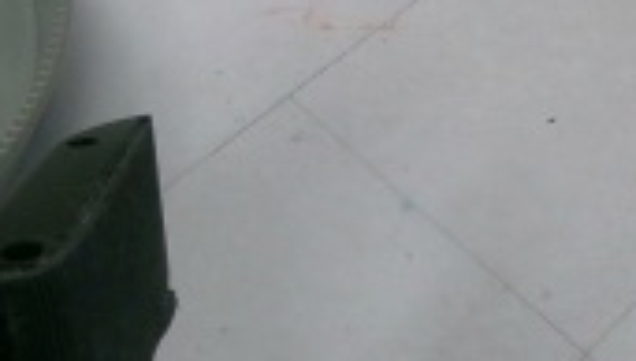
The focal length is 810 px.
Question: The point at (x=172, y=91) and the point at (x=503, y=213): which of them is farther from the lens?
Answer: The point at (x=172, y=91).

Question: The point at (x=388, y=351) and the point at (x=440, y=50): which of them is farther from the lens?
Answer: The point at (x=440, y=50).

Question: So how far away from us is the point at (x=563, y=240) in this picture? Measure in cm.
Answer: 17.2 cm.

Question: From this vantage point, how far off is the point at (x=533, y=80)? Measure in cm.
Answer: 19.6 cm.

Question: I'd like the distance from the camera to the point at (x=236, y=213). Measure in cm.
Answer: 18.6 cm.

